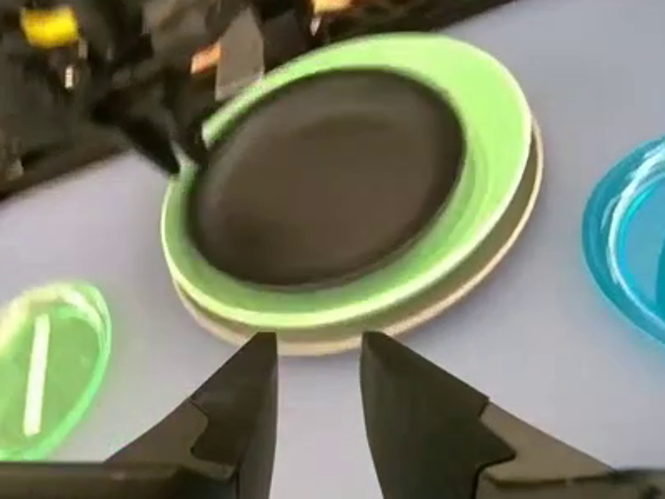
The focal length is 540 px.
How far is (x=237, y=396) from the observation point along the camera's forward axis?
7.4 centimetres

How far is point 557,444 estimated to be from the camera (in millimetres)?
67

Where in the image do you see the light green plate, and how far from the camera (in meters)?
(487,112), 0.352 meters

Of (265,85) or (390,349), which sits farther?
(265,85)

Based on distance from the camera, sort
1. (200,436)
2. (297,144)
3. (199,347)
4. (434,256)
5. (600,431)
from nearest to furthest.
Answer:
1. (200,436)
2. (600,431)
3. (434,256)
4. (199,347)
5. (297,144)

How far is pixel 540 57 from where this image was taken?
0.412m

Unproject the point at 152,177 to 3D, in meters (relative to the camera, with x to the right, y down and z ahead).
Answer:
(-0.169, -0.067, 0.491)

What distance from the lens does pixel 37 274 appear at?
0.463m

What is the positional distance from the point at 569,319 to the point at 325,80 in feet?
0.808

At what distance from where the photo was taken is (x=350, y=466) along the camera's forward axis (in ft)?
0.903

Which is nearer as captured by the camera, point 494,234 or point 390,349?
point 390,349

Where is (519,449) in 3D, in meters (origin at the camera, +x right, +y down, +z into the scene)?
(0.021, 0.023, 0.064)

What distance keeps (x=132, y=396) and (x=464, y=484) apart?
1.072 ft

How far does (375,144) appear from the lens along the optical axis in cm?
38.0

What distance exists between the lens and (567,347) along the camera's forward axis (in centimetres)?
27.9

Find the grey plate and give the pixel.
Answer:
(460, 287)

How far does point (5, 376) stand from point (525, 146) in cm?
40.6

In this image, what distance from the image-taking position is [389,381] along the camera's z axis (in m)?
0.087

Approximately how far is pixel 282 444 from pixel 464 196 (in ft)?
0.574
